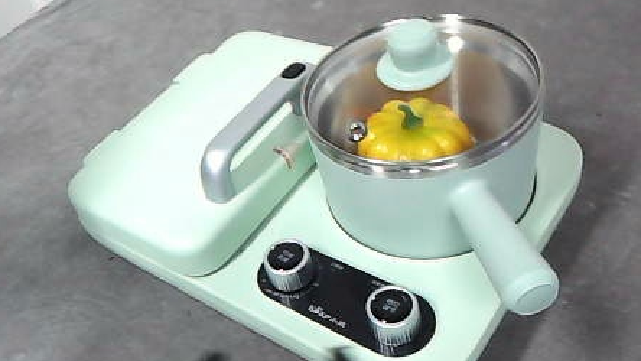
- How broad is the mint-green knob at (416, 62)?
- approx. 4.4 cm
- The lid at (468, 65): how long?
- approx. 15.4 cm
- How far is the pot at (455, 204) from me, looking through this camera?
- approx. 40.0 cm
